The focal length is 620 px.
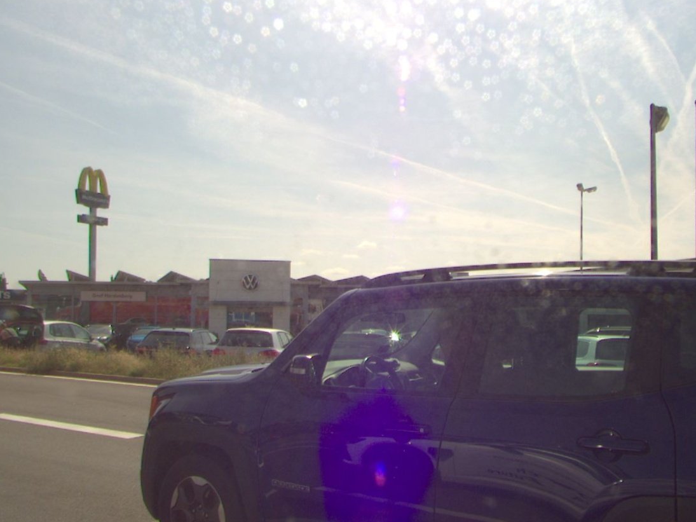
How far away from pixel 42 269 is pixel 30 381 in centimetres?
2934

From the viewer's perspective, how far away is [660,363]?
2270 mm

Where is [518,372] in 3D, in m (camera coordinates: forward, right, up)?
(3.38, 0.95, -0.60)

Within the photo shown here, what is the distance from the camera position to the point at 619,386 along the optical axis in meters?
3.53

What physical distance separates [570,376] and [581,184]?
125 ft

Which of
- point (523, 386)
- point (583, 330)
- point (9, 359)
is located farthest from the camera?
point (9, 359)

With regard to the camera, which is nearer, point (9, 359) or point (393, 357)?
point (393, 357)

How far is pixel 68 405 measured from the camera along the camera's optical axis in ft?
32.5

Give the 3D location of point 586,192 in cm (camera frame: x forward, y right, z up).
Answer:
(3859, 1499, 413)

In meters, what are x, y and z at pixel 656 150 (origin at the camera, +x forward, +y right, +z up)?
(8.31, 4.18, 1.43)

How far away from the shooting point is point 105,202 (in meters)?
54.7

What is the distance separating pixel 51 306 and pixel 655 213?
131 feet

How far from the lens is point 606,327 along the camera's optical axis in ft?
8.03

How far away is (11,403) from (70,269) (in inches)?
1153

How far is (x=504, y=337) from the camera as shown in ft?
9.09

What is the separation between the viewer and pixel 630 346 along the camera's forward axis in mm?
2259

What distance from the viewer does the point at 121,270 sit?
124 feet

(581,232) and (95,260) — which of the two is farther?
(95,260)

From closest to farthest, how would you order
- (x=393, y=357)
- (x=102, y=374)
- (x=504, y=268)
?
(x=504, y=268), (x=393, y=357), (x=102, y=374)

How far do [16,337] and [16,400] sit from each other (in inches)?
366

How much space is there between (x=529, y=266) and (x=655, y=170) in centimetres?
660

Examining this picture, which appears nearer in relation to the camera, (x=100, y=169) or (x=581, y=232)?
(x=581, y=232)

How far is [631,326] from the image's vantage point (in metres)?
2.32
